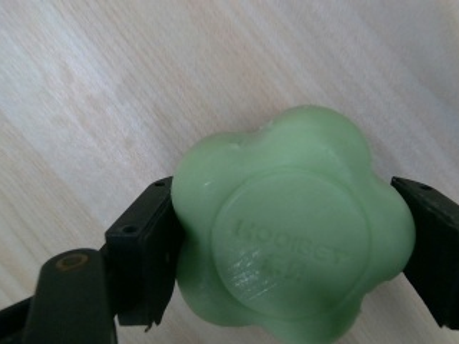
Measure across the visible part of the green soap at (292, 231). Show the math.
Physical size ≈ 5.5 cm
Endpoints: (178, 270), (399, 195)
Size in pixels = √((399 - 178)² + (270 - 195)²) = 233 px
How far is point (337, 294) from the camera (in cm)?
6.7
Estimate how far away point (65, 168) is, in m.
0.110
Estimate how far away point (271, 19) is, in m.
0.102
